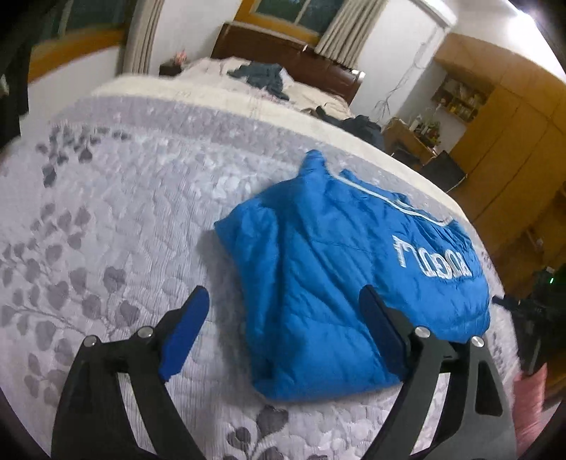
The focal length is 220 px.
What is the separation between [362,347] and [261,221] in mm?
130

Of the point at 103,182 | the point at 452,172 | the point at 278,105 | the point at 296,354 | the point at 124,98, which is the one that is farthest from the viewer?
the point at 452,172

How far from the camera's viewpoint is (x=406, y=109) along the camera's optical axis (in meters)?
2.455

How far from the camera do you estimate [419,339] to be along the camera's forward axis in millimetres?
63

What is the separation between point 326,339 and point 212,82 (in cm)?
189.0

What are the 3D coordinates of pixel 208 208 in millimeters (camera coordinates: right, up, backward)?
(-80, 27, -222)

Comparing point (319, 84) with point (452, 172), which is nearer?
point (452, 172)

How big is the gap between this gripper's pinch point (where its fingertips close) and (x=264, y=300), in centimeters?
2.4

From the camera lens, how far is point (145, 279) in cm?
15.1

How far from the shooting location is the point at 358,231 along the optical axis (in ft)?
0.637

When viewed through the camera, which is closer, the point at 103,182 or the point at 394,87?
the point at 103,182

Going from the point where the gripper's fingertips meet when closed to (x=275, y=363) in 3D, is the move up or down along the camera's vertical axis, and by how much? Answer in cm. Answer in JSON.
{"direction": "down", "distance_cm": 4.8}

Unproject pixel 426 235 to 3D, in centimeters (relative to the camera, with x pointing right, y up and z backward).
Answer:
(22.9, -0.1, -29.5)

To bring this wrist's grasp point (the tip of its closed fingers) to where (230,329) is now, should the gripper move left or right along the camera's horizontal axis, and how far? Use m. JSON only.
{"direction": "left", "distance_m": 0.042}

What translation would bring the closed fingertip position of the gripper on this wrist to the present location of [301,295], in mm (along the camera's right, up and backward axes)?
(12, -8, -15)

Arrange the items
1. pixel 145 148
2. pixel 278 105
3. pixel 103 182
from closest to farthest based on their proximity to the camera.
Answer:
pixel 103 182
pixel 145 148
pixel 278 105

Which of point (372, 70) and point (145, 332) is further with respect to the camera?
point (372, 70)

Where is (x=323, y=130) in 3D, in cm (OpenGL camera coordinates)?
(10.6, 27.8, -52.8)

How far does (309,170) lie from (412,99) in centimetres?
339.4

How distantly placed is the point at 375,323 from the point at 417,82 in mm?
3533

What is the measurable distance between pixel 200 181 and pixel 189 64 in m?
2.509

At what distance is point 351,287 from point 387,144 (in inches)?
119.05

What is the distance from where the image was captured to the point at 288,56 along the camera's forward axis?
6.303 feet

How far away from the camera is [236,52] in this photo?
72.89 inches

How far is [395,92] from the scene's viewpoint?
227.5cm

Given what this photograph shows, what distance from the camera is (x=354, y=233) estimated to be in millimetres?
191

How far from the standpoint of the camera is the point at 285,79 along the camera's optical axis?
73.87 inches
